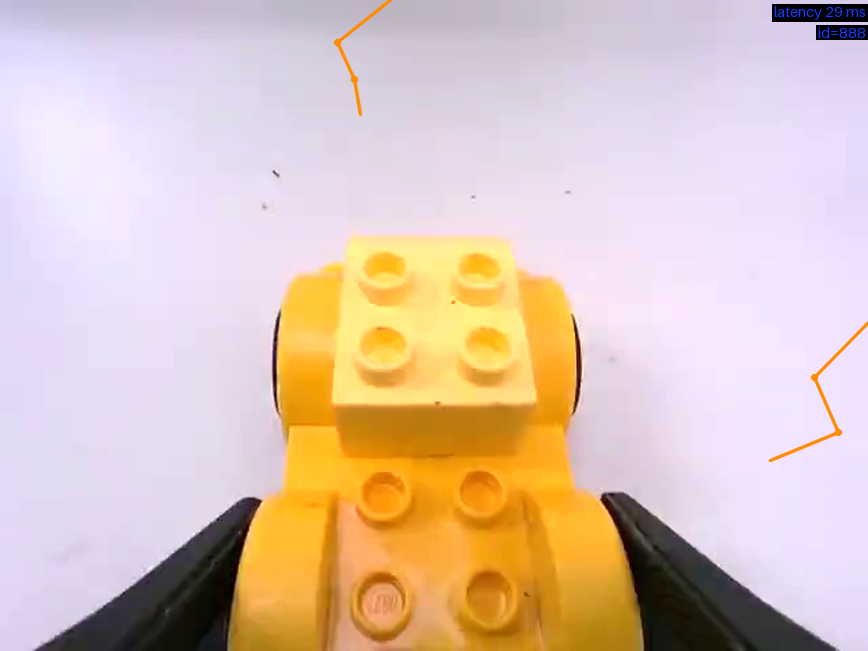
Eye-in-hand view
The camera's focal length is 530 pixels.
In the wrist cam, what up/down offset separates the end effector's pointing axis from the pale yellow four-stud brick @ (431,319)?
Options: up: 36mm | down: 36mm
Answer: up: 36mm
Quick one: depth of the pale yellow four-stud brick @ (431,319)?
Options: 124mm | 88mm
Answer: 88mm
